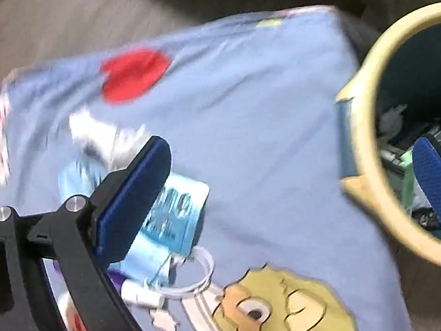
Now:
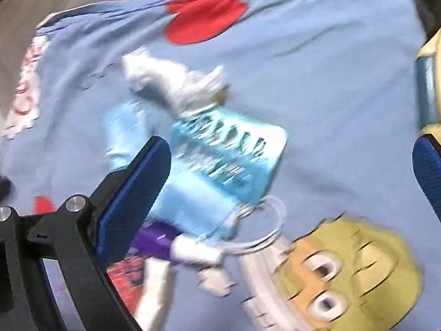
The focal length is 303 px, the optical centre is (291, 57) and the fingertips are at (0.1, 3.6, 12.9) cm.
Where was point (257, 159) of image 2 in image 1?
[184, 214]
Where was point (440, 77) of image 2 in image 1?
[357, 125]
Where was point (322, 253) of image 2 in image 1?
[252, 298]
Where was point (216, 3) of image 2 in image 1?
[143, 59]
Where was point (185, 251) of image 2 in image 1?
[133, 294]
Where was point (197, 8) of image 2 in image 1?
[127, 65]
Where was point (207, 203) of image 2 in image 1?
[145, 253]
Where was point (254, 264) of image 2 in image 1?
[194, 307]
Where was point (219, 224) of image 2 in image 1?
[156, 271]
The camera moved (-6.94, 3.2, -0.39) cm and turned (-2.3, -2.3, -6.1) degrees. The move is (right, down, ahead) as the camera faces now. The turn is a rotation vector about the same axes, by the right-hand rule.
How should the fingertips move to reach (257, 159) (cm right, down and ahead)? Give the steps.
Match in image 1: (184, 214)
Lens distortion: too large to triangulate
Depth ~ 23.7 cm
Right of the camera ~ -2.7 cm
Down from the camera ~ 8.4 cm
Offset = (right, down, depth) - fingertips = (-2.7, 8.4, 23.7) - (0.1, 3.6, 12.9) = (-2.8, 4.8, 10.8) cm
Between the fingers? no
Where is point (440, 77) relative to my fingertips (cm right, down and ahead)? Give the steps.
Match in image 1: (357, 125)
Lens distortion: too large to triangulate
Depth ~ 23.2 cm
Right of the camera ~ 12.5 cm
Down from the camera ~ 1.7 cm
Offset = (right, down, depth) - fingertips = (12.5, 1.7, 23.2) - (0.1, 3.6, 12.9) = (12.4, -1.9, 10.3) cm
Between the fingers? no
